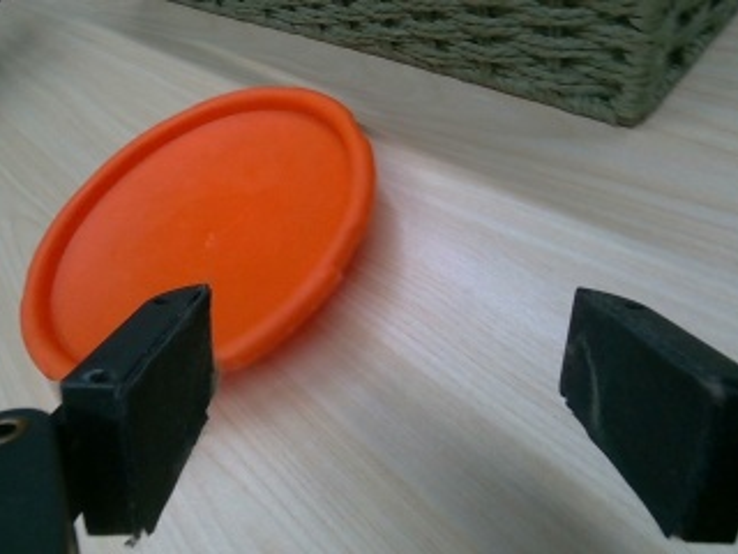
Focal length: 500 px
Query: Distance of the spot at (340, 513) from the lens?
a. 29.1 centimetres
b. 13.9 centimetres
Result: b.
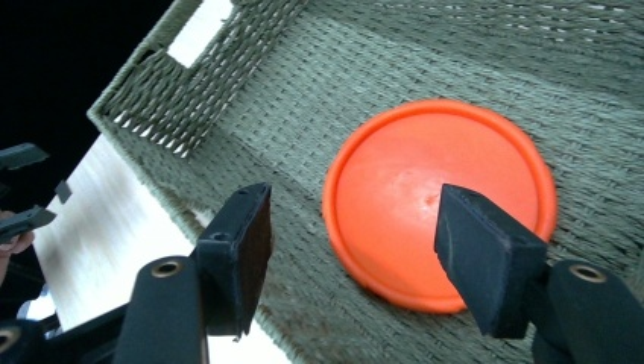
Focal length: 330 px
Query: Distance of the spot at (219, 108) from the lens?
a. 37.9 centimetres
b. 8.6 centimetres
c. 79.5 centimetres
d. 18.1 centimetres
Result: a.
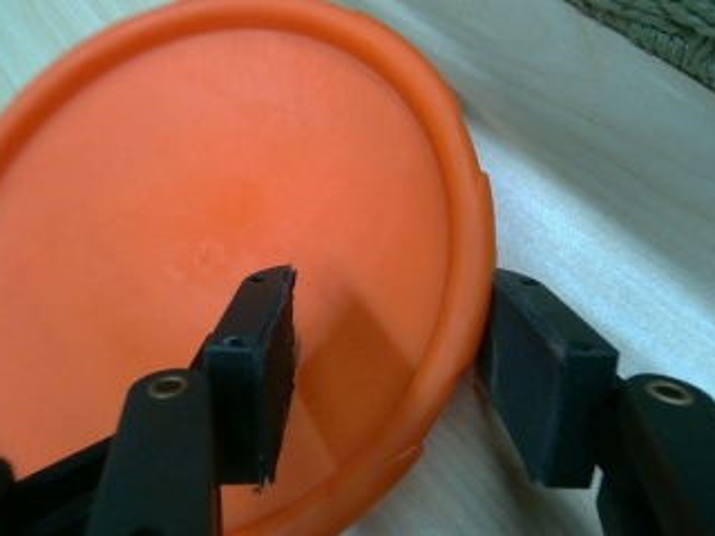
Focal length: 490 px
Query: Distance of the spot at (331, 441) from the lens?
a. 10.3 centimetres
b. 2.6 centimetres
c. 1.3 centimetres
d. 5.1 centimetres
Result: a.
